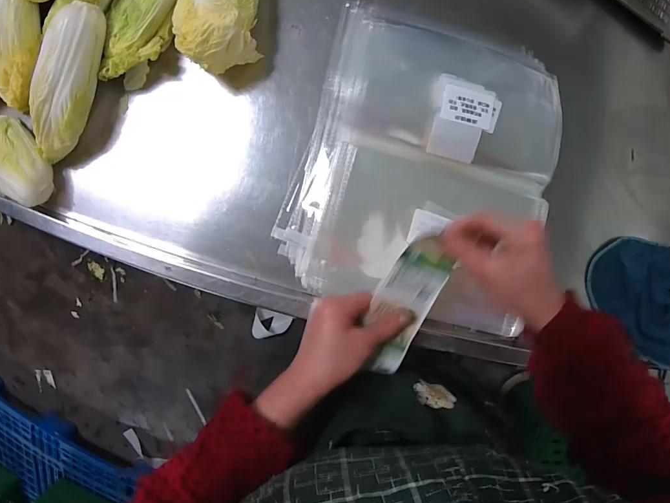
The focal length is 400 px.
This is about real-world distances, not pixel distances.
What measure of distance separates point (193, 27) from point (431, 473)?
44.5cm

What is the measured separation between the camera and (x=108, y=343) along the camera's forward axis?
121.7 cm

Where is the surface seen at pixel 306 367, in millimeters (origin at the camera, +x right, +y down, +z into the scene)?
(-26, 102, 339)

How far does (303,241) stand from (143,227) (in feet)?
0.659

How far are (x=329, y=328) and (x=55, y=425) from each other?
1497mm

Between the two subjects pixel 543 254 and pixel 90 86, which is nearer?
pixel 543 254

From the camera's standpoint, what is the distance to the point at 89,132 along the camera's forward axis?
17.19 inches

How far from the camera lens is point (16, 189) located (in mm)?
394

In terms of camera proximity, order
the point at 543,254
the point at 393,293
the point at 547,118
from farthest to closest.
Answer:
the point at 547,118 → the point at 393,293 → the point at 543,254

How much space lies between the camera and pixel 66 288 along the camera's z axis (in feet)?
3.901

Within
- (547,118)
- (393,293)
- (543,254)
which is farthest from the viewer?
(547,118)

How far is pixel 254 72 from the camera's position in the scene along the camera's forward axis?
44.5 centimetres

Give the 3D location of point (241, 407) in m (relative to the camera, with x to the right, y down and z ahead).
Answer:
(-0.084, 0.138, 0.326)

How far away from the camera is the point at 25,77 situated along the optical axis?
37.7 cm

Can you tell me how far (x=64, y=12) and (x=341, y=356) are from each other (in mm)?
487

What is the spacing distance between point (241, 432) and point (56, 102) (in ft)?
1.329

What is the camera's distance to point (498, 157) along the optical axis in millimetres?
437

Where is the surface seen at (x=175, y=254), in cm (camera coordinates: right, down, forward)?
(-18.9, 0.5, 44.4)

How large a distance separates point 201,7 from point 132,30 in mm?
105

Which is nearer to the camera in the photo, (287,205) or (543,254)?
(543,254)

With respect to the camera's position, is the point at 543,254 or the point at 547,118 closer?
the point at 543,254

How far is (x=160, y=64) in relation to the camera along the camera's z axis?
1.465ft

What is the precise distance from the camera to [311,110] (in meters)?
0.450
